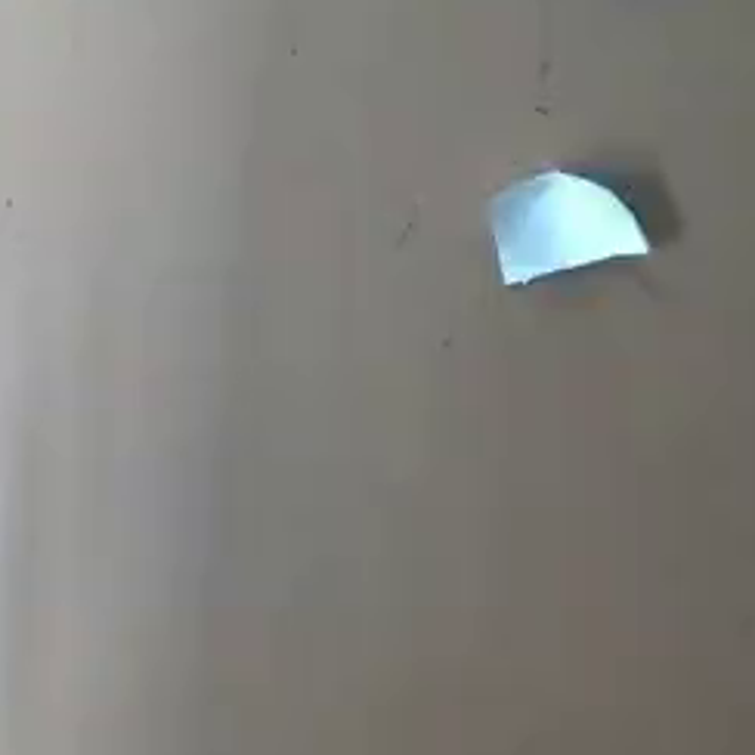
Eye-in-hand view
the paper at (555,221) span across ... 0.061 m.
